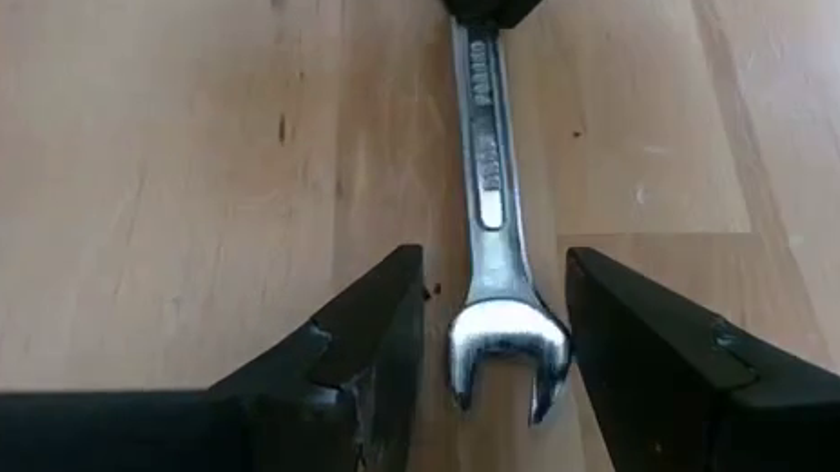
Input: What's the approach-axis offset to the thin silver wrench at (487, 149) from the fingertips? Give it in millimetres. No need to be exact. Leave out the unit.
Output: 19
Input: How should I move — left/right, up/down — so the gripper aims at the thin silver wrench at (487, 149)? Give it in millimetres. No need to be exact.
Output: left 2 and up 19
